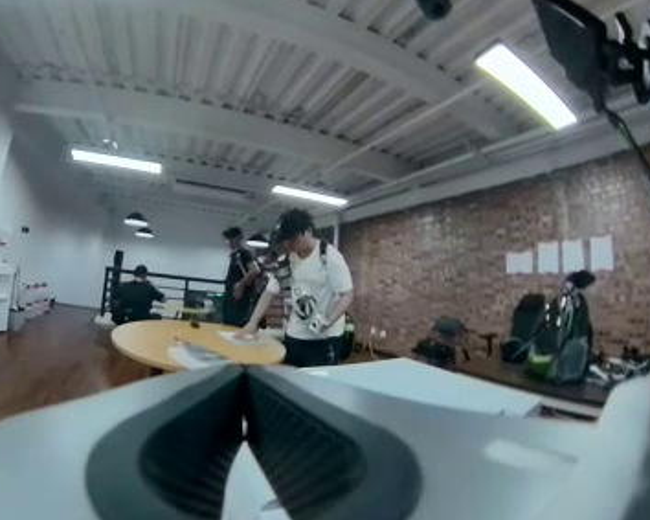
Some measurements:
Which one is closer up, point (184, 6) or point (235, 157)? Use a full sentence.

Between point (184, 6) and point (235, 157), the one more in the foreground is point (184, 6).

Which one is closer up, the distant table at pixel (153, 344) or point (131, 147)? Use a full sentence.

Between the distant table at pixel (153, 344) and point (131, 147), the one more in the foreground is the distant table at pixel (153, 344).

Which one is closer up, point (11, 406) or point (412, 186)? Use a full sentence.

Between point (11, 406) and point (412, 186), the one more in the foreground is point (11, 406).

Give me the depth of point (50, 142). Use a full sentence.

The camera sees point (50, 142) at a depth of 7.3 feet.

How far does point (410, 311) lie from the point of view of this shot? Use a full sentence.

The camera is separated from point (410, 311) by 12.9 feet.

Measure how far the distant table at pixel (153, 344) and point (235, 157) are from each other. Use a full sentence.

The real-world distance between the distant table at pixel (153, 344) and point (235, 157) is approximately 10.9 feet.

